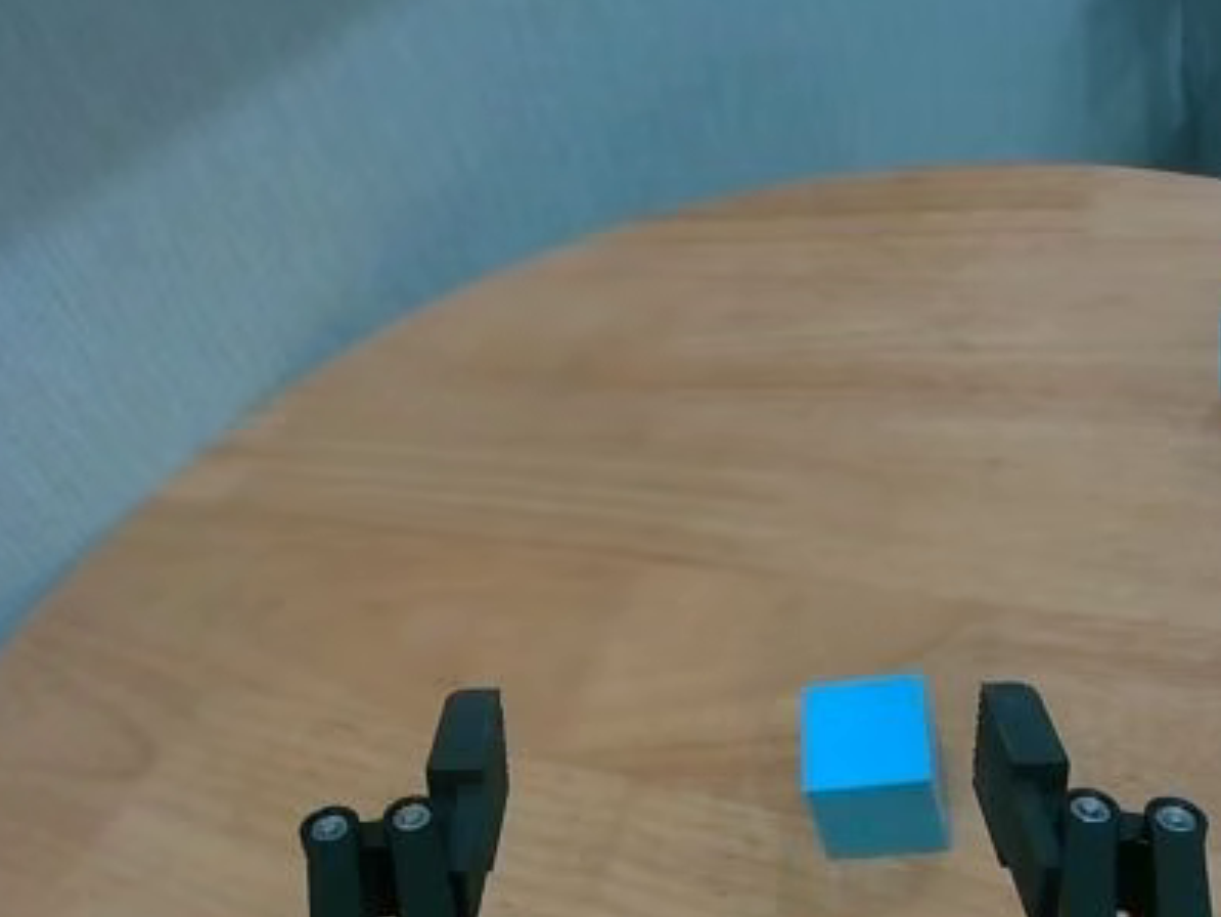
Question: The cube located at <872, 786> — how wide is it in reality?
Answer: Somewhere near 0.032 m.

